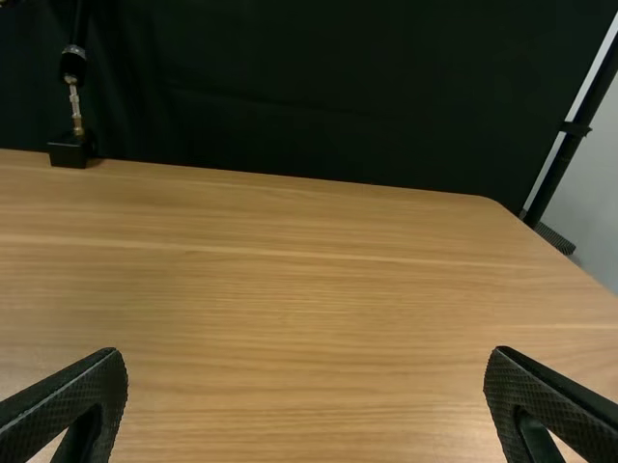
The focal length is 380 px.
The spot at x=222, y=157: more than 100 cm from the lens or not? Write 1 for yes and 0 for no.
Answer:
0
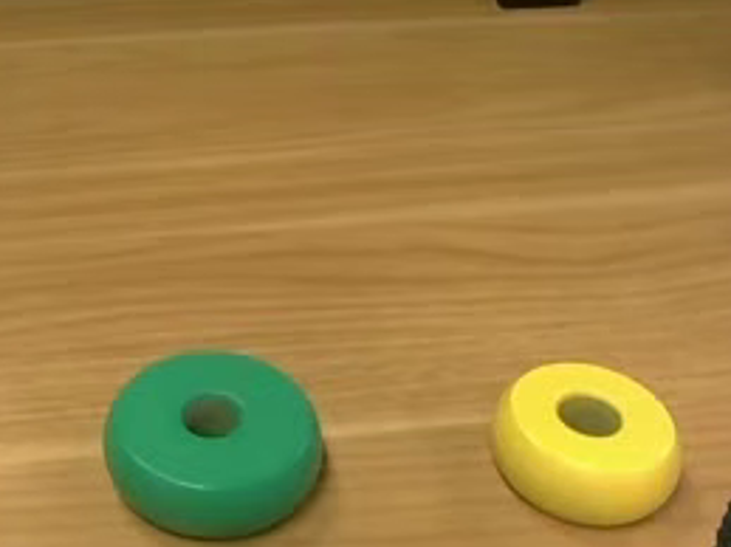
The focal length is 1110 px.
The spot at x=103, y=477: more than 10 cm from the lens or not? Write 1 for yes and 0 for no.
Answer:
1
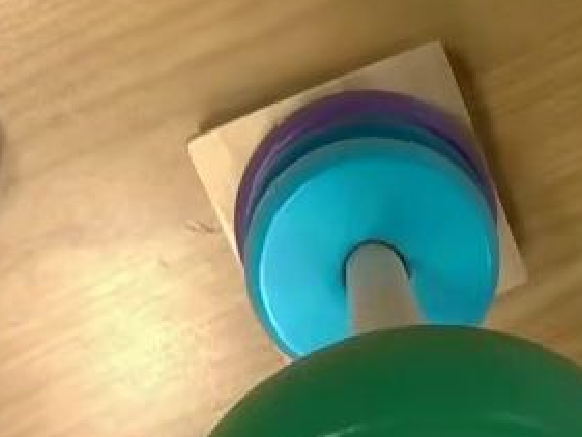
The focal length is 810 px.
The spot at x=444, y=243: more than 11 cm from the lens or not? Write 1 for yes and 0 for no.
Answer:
1
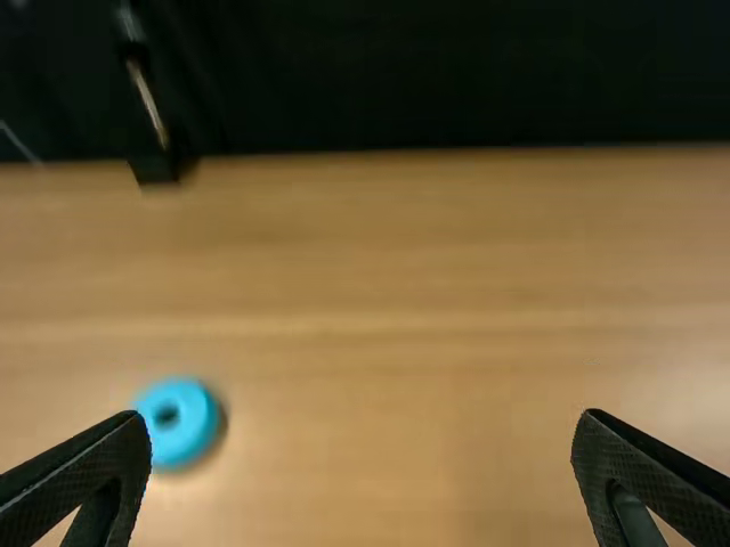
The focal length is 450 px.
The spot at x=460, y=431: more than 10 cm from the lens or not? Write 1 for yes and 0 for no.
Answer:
1
